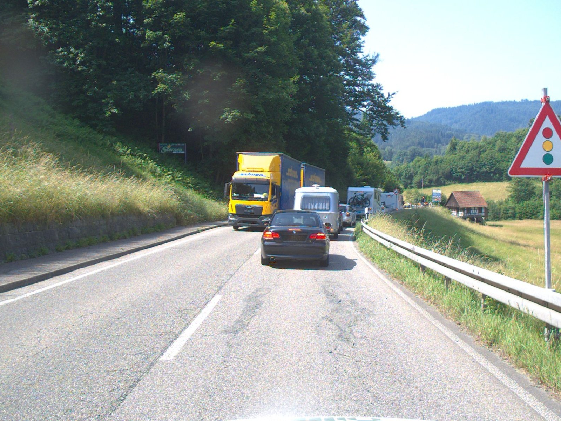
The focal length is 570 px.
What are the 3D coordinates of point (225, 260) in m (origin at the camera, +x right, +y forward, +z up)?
(-1.48, 15.24, -1.27)

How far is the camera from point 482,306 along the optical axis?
7.53 meters

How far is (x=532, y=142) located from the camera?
553 cm

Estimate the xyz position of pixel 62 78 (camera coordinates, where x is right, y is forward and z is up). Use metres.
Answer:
(-15.71, 41.51, 9.11)

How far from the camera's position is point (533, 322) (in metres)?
6.31

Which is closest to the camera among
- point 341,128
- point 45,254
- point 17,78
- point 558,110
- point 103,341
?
point 558,110

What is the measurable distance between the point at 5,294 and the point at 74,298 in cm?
132

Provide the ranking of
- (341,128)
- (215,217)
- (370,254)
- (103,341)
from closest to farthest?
(103,341) < (370,254) < (215,217) < (341,128)

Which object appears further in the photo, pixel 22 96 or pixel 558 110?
pixel 22 96

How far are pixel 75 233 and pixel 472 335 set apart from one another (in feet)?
44.1

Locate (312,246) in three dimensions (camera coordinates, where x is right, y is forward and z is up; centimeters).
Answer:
(78, 1355, -83)

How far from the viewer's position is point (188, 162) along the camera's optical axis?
151ft

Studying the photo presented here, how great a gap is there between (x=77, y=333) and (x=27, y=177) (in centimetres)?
929

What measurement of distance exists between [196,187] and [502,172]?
3685cm

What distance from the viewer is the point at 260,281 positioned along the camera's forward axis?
448 inches

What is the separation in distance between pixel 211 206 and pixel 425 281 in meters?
27.7

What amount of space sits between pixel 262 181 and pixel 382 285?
18.8 meters

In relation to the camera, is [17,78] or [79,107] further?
[79,107]

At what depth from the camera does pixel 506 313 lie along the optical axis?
267 inches

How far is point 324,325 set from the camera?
23.9 ft

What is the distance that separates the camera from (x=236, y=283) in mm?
10872

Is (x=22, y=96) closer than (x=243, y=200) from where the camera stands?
No

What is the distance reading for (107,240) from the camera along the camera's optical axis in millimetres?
19347
